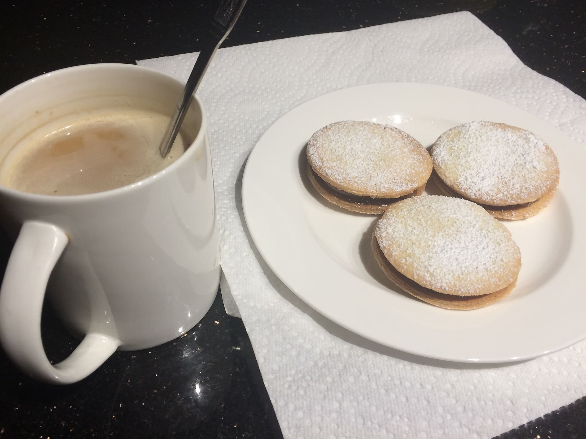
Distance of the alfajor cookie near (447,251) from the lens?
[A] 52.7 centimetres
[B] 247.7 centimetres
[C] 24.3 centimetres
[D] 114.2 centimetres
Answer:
[C]
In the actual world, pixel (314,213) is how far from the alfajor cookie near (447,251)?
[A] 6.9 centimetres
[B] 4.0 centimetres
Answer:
[A]
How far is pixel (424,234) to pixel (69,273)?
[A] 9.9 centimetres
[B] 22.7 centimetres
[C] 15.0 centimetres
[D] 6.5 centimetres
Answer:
[C]
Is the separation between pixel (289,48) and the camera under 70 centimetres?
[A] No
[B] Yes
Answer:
[B]
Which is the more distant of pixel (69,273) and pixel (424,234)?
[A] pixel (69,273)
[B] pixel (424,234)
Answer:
[B]
